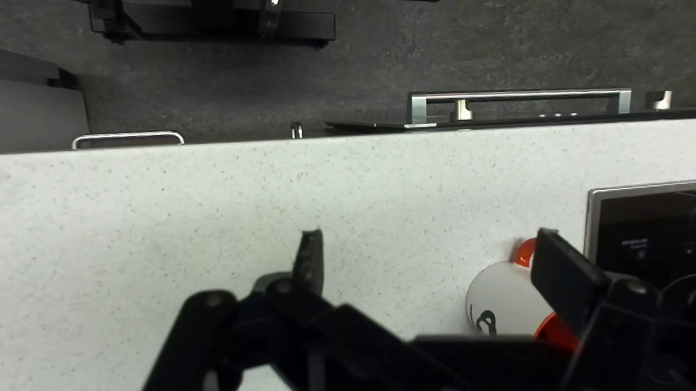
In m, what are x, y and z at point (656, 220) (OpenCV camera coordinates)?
(0.341, 0.026, 0.443)

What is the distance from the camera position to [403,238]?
38.3 centimetres

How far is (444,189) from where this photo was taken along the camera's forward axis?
383mm

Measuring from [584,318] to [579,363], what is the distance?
0.059m

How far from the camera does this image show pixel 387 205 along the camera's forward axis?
0.373 meters

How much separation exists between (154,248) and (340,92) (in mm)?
985

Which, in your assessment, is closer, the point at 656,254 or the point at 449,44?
the point at 656,254

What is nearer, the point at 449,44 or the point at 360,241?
the point at 360,241

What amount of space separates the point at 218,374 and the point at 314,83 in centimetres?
119.5

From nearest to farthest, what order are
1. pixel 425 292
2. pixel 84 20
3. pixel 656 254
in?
pixel 425 292 → pixel 656 254 → pixel 84 20

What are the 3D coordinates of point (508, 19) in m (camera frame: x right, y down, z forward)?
(0.518, -0.582, 1.304)

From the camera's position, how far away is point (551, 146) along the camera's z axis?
1.317 feet

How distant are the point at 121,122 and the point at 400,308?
1052 millimetres

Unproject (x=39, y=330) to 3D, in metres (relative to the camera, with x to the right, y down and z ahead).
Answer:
(-0.251, 0.109, 0.324)

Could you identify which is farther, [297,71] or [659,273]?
[297,71]

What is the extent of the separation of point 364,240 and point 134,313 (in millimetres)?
208

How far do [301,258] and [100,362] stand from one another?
307 millimetres

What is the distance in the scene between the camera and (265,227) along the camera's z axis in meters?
0.351

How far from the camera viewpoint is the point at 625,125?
41.7 cm

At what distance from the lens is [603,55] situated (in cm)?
140.7

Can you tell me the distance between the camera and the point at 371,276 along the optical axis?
38.2cm

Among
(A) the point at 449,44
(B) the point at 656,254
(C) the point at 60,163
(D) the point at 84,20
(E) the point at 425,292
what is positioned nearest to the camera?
(C) the point at 60,163

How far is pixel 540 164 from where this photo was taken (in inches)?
15.83
